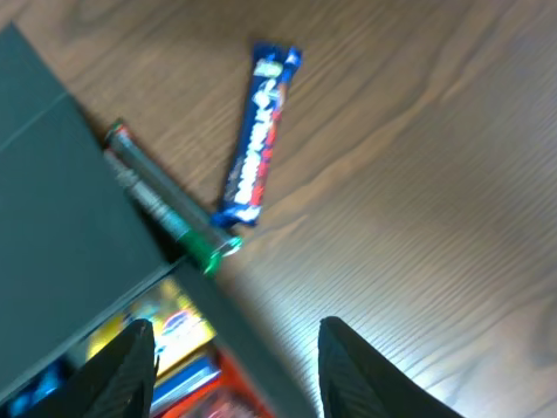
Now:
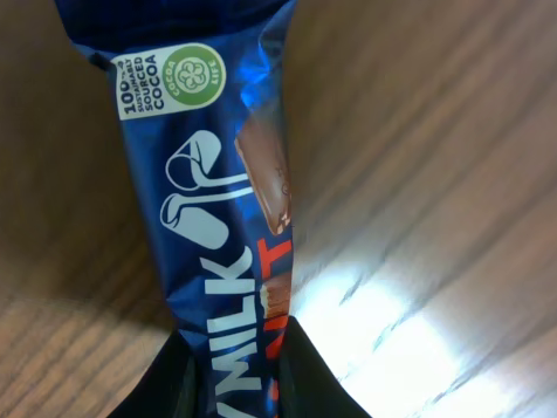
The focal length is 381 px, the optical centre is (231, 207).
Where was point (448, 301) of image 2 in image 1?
[324, 132]
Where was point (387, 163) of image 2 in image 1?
[307, 85]
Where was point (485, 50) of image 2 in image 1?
[334, 59]
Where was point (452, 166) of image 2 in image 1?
[325, 89]
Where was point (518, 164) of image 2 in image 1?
[344, 91]
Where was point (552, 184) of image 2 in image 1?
[354, 98]
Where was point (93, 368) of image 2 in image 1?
[206, 141]
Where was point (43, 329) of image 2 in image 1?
[194, 125]
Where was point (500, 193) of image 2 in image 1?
[339, 99]
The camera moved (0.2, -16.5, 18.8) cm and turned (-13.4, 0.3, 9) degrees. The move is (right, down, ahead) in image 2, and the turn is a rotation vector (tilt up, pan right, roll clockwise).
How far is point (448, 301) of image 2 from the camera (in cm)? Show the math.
Match in image 1: (324, 132)
Lens distortion: small
Corrected for the turn = (324, 132) rotated by (13.4, -0.3, -9) degrees = (308, 18)
Shift in y = 18 - 301 = -283 px
Pixels from centre = 18 - 207 = -189 px
Depth = (focal length * move down - pixels from centre * move ahead) / shift = (381 * (-16.5) - (-189) * 18.8) / (-283) = (-6286.5 - (-3553.2)) / (-283) = -2733.3 / (-283) = 9.7 cm
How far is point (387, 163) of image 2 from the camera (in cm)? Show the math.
Match in image 1: (307, 85)
Lens distortion: small
Corrected for the turn = (307, 85) rotated by (13.4, -0.3, -9) degrees = (284, -35)
Shift in y = -35 - 163 = -198 px
Pixels from centre = -35 - 207 = -242 px
Depth = (focal length * move down - pixels from centre * move ahead) / shift = (381 * (-16.5) - (-242) * 18.8) / (-198) = (-6286.5 - (-4549.6)) / (-198) = -1736.9 / (-198) = 8.8 cm
